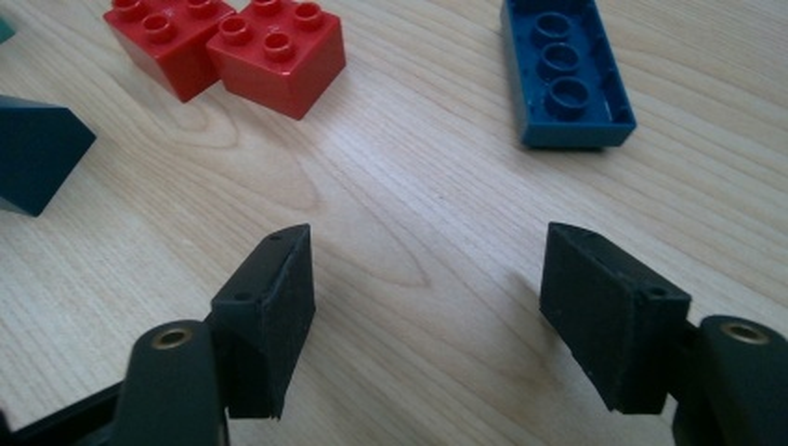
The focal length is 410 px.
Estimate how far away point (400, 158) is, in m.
0.13
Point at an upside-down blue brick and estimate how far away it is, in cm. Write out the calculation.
Pixel: (567, 75)
Edge pixels: (508, 81), (616, 65)
Apparent size = √((616 − 508)² + (81 − 65)²) = 109 px
Physical size ≈ 3.4 cm
Depth = focal length × physical size / apparent size = 410 × 3.4 / 109 = 12.8 cm
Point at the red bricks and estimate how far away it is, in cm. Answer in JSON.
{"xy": [227, 43], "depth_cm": 12.4}
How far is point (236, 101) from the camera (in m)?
0.14
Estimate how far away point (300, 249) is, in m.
0.08
